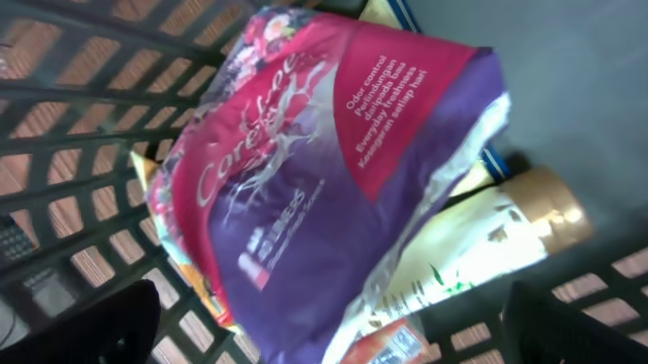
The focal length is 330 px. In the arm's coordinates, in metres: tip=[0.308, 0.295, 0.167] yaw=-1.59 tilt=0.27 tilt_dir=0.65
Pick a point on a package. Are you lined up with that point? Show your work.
Package: pixel (351, 111)
Where the gripper would land: (332, 268)
Error right in the picture ≈ 0.003 m
Error up in the picture ≈ 0.052 m
Picture right, in the arm's axes = (cos(yaw), sin(yaw)) = (cos(-1.59), sin(-1.59)) = (-0.019, -1.000)
Picture up, in the arm's axes = (-sin(yaw), cos(yaw)) = (1.000, -0.019)
Move = error right · picture right + error up · picture up = 0.003 · (-0.019, -1.000) + 0.052 · (1.000, -0.019) = (0.052, -0.004) m
Target = tip + move = (0.308, 0.295) + (0.052, -0.004) = (0.360, 0.291) m
Length of the move = √(0.052² + (-0.004)²) = 0.052 m
Lined up (within 0.02 m)? 0.052 ≥ 0.02, so no
